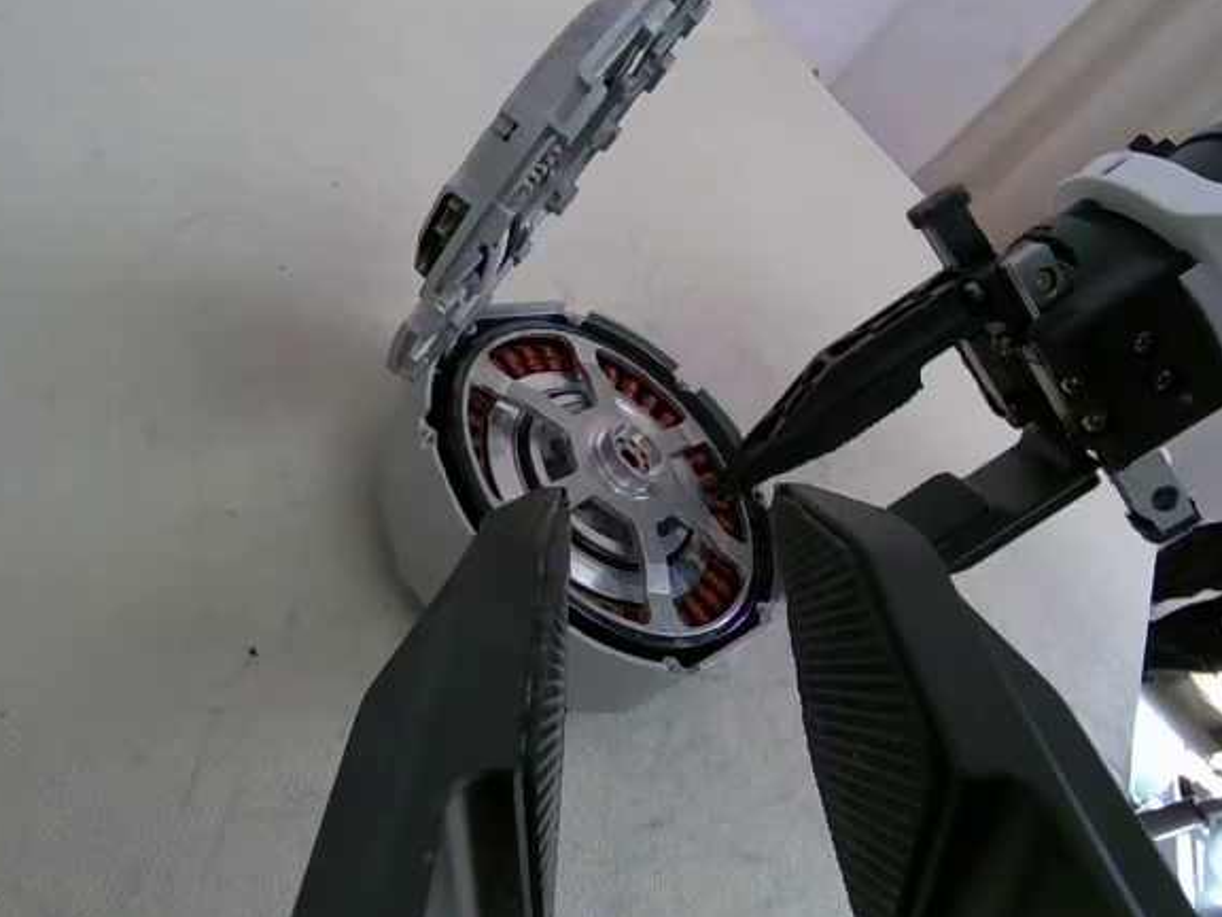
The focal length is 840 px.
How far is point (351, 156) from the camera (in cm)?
24.1
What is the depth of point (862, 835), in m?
0.070
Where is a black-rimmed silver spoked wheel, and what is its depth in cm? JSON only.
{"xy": [561, 410], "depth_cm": 18.8}
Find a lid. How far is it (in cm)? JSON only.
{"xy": [612, 52], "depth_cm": 12.7}
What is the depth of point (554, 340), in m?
0.201
